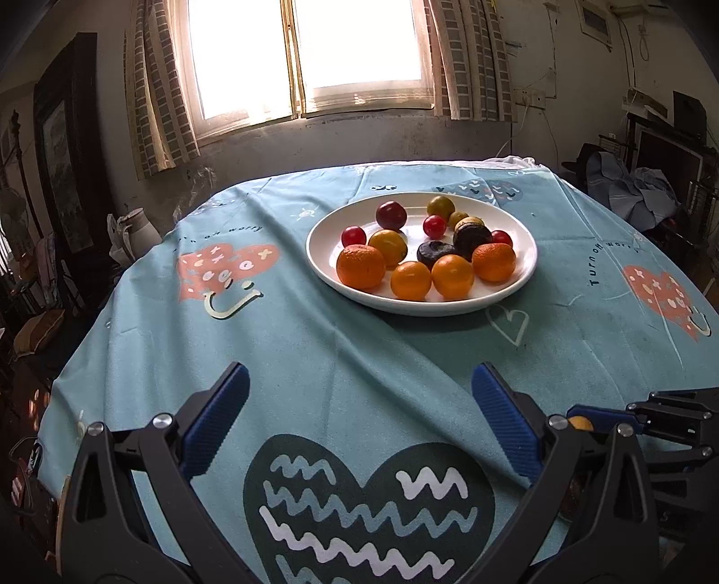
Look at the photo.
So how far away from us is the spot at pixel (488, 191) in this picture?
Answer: 40.4cm
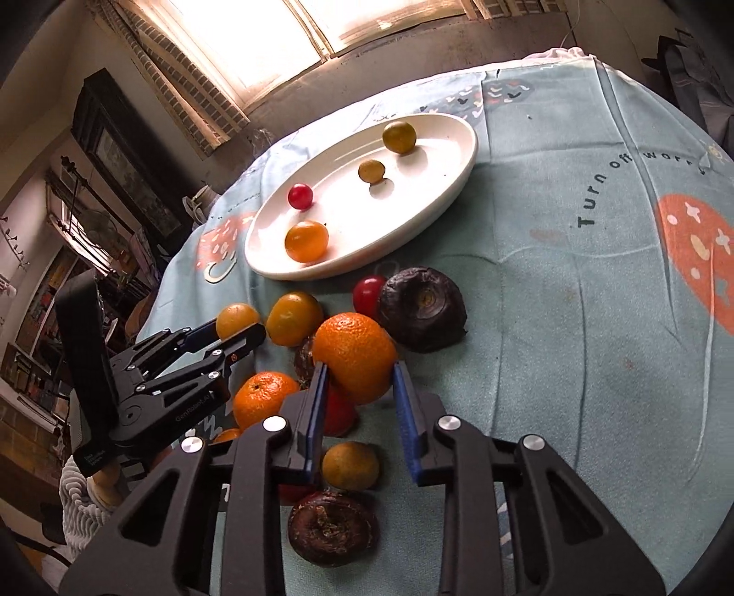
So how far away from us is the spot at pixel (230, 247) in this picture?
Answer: 37.5cm
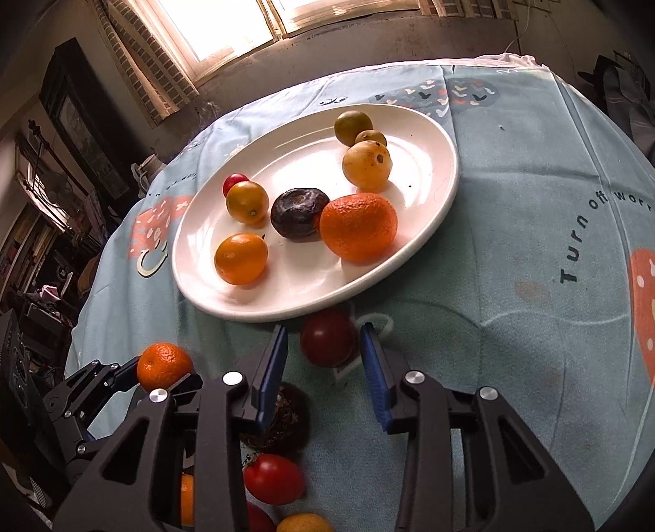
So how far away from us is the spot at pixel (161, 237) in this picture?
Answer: 28.9cm
